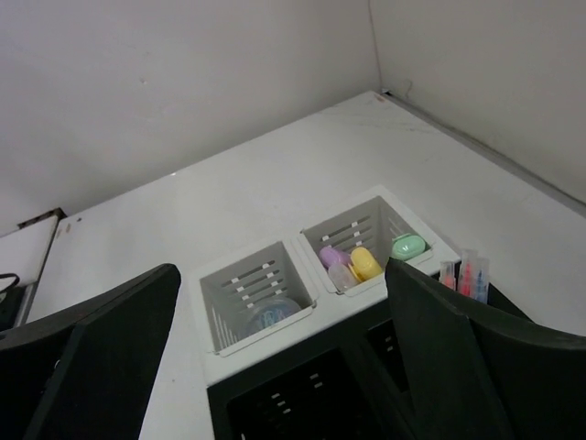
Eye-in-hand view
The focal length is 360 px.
point [179, 266] compared to point [43, 354], nearer:
point [43, 354]
range to point [423, 373]:
108 millimetres
point-to-point distance point [416, 332]–point [557, 39]:
412 millimetres
point [131, 168] vs point [557, 39] farther:
point [131, 168]
camera-to-point [416, 332] distance:
114 millimetres
distance camera to point [503, 130]:
499 millimetres
point [43, 354] → point [131, 168] length:
741 millimetres
